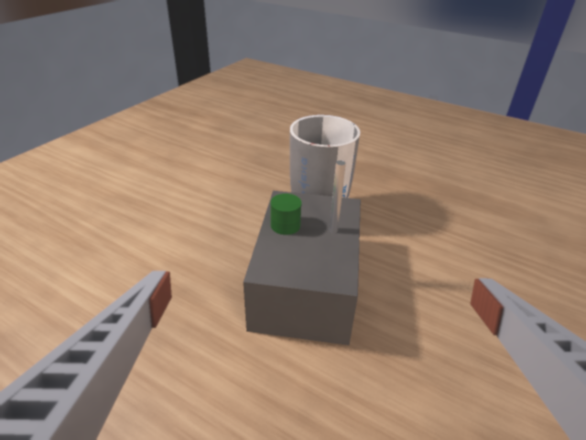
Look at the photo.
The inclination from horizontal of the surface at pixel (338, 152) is 90 degrees.
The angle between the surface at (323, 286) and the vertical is 89 degrees.
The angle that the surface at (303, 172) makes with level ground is 88 degrees.
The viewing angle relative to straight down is 52 degrees.
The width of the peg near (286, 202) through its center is 23 millimeters.
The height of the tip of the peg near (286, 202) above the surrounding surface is 22 millimeters.
